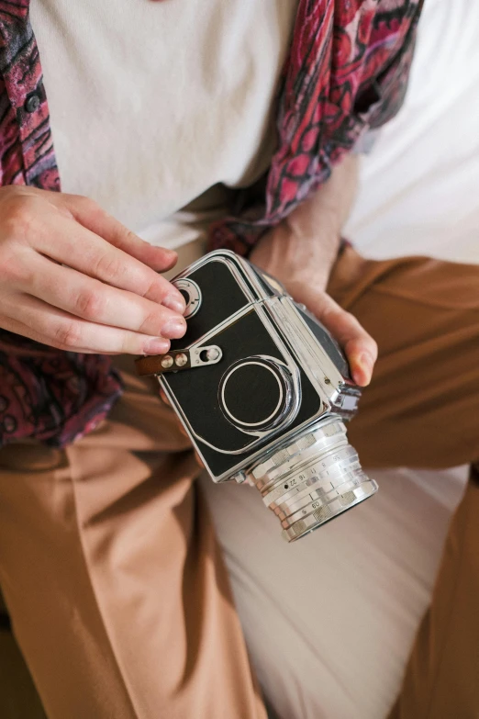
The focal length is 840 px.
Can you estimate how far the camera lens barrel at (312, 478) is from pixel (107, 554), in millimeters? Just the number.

180

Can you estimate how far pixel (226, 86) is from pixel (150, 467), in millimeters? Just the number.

290

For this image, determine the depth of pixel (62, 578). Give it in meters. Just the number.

0.59

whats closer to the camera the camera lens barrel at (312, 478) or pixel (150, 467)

camera lens barrel at (312, 478)

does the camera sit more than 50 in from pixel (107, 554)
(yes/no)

No.

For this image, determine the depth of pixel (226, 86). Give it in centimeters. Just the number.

58

